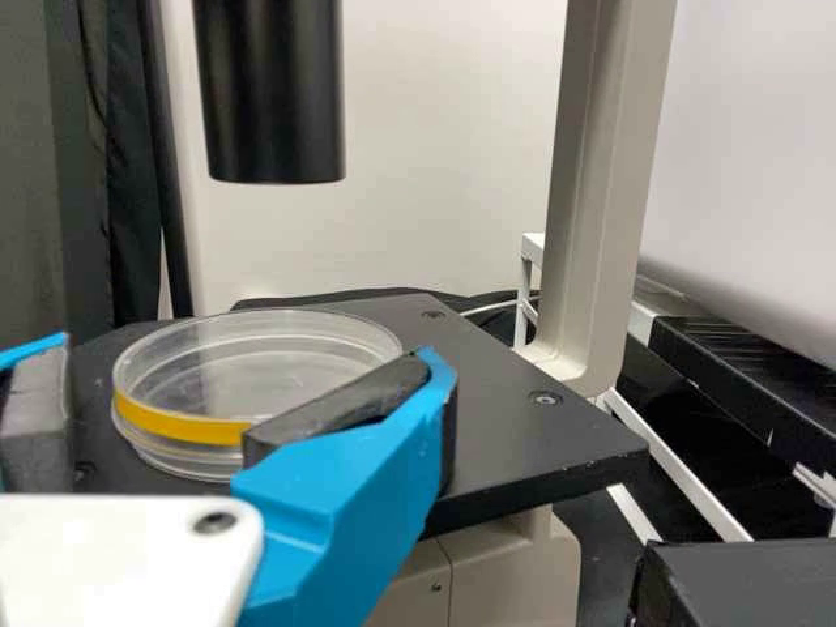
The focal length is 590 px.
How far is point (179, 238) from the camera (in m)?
0.90
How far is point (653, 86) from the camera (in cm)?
22.6
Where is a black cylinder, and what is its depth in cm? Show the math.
Position in the image: (268, 52)
Opposite edges: (201, 93), (341, 89)
Span in the image = √((341 − 201)² + (93 − 89)²) = 140 px
Real span ≈ 4.2 cm
Depth = focal length × real span / span in the image = 590 × 4.2 / 140 = 17.7 cm
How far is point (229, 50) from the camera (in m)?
0.17
